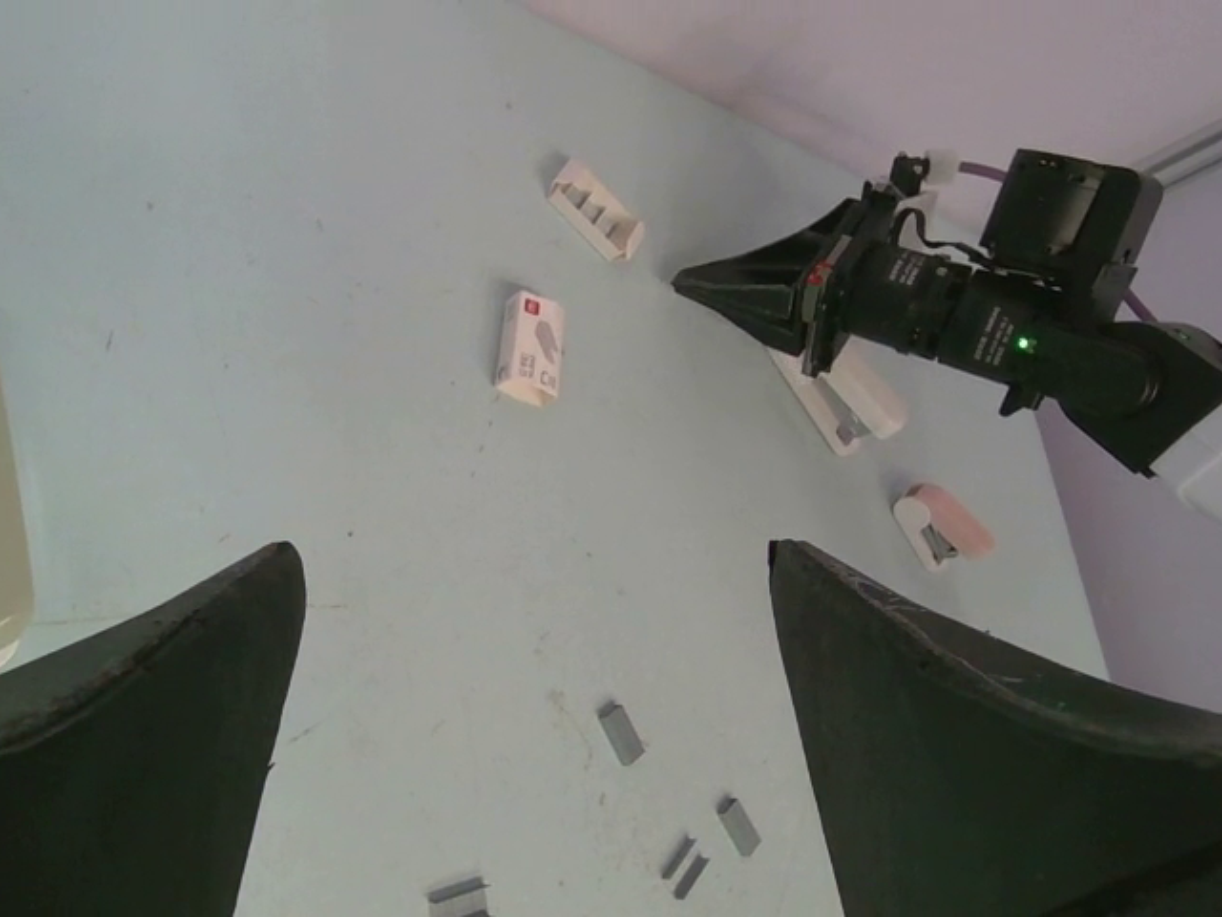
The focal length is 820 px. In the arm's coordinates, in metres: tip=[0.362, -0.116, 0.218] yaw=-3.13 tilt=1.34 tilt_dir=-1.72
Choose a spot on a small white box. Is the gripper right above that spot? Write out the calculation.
Small white box: at (531, 325)
Going straight down, the gripper lands at: (229, 690)
Error right in the image ≈ 0.120 m
Error up in the image ≈ 0.192 m
Image right, in the arm's axes = (cos(yaw), sin(yaw)) = (cos(-3.13), sin(-3.13)) = (-1.000, -0.012)
Image up, in the arm's axes = (-sin(yaw), cos(yaw)) = (0.012, -1.000)
Move = error right * image right + error up * image up = 0.120 * (-1.000, -0.012) + 0.192 * (0.012, -1.000) = (-0.118, -0.193) m
Target = tip + move = (0.362, -0.116) + (-0.118, -0.193) = (0.244, -0.309) m
Length of the move = sqrt((-0.118)^2 + (-0.193)^2) = 0.226 m
Lined up (within 0.02 m)? 0.226 >= 0.02, so no
